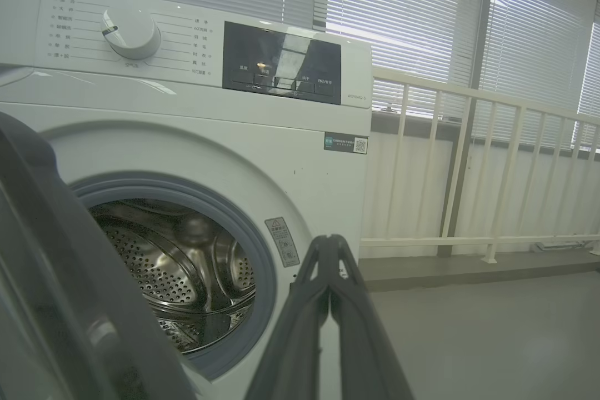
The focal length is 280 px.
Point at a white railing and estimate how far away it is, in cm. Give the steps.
Pixel: (496, 239)
Edge pixels: (501, 243), (519, 98)
Span in the image = √((519 - 501)² + (243 - 98)²) = 146 px
Real span ≈ 76.1 cm
Distance from the camera = focal length · real span / span in the image = 280 · 76.1 / 146 = 145.9 cm
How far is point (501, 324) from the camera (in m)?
1.084
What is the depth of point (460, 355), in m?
0.904
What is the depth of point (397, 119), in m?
1.270
